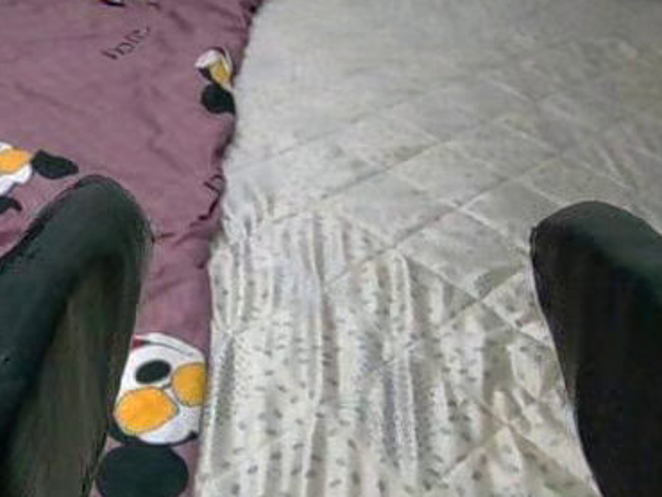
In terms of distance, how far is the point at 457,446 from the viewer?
51.4cm

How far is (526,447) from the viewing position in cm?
52.2

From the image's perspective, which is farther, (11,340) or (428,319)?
(428,319)

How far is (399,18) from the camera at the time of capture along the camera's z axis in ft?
3.649

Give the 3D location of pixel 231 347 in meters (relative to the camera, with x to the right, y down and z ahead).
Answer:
(-0.076, 0.074, 0.557)

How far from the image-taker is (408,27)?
109.0cm

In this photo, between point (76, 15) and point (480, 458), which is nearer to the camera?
point (480, 458)

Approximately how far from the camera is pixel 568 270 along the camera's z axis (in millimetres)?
98

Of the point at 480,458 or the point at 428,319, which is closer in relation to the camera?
the point at 480,458

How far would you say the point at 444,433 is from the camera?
52.2 centimetres

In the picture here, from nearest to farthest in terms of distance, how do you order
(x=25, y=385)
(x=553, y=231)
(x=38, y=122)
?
(x=25, y=385)
(x=553, y=231)
(x=38, y=122)

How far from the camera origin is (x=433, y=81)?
95.4cm

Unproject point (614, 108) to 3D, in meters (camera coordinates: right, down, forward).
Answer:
(0.363, -0.182, 0.951)

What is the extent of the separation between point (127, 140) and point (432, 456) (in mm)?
432

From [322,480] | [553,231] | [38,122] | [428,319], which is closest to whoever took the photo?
[553,231]

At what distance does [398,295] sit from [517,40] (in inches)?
24.93

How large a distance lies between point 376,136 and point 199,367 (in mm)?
397

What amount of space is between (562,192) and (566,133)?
0.132m

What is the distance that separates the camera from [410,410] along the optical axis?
1.752ft

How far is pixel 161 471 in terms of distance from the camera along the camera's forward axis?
0.454 meters

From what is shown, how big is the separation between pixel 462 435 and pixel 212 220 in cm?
28.6

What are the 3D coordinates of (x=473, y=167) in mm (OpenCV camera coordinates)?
(153, -89, 798)

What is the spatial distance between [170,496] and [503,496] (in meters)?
0.210
